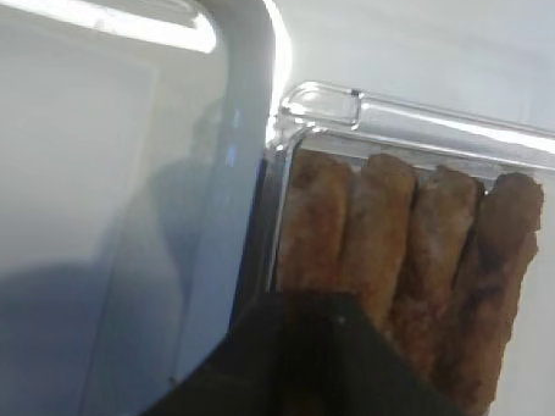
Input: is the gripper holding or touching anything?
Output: it's hard to tell, since the dark blurry shape at the bottom covers part of the view.
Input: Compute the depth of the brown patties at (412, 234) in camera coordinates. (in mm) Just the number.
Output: 163
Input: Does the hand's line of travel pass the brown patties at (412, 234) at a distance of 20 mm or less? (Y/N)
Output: N
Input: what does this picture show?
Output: a clear plastic tray with four browned, sausage-like pieces lined up in it, next to a shiny pale container on a light surface, with a dark blurry shape at the bottom.
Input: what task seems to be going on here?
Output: probably picking up or packing food
